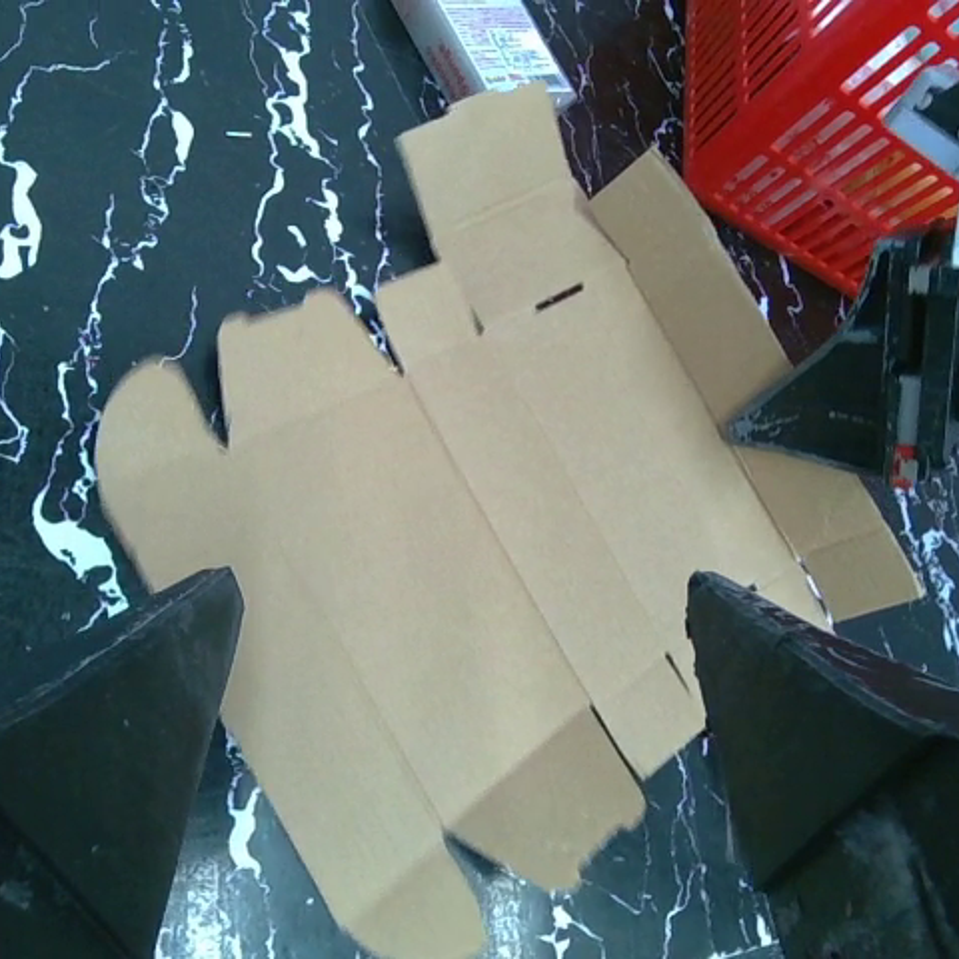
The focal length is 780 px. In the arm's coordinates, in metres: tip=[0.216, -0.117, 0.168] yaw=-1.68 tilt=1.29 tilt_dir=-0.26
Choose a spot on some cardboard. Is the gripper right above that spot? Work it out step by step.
Cardboard: pixel (462, 540)
Where the gripper would land: (246, 685)
Gap right in the image ~ 0.087 m
Gap up in the image ~ 0.069 m
Image right, in the arm's axes = (cos(yaw), sin(yaw)) = (cos(-1.68), sin(-1.68)) = (-0.109, -0.994)
Image up, in the arm's axes = (-sin(yaw), cos(yaw)) = (0.994, -0.109)
Move = gap right * image right + gap up * image up = 0.087 * (-0.109, -0.994) + 0.069 * (0.994, -0.109) = (0.059, -0.094) m
New position = tip + move = (0.216, -0.117) + (0.059, -0.094) = (0.275, -0.211) m
Length of the move = sqrt(0.059**2 + (-0.094)**2) = 0.111 m
Lined up (within 0.02 m)? 0.111 >= 0.02, so no
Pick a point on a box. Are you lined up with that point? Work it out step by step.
Box: pixel (480, 44)
Where the gripper would land: (246, 685)
Gap right in the image ~ 0.077 m
Gap up in the image ~ 0.337 m
Image right, in the arm's axes = (cos(yaw), sin(yaw)) = (cos(-1.68), sin(-1.68)) = (-0.109, -0.994)
Image up, in the arm's axes = (-sin(yaw), cos(yaw)) = (0.994, -0.109)
Move = gap right * image right + gap up * image up = 0.077 * (-0.109, -0.994) + 0.337 * (0.994, -0.109) = (0.327, -0.113) m
New position = tip + move = (0.216, -0.117) + (0.327, -0.113) = (0.543, -0.230) m
Length of the move = sqrt(0.327**2 + (-0.113)**2) = 0.346 m
Lined up (within 0.02 m)? 0.346 >= 0.02, so no
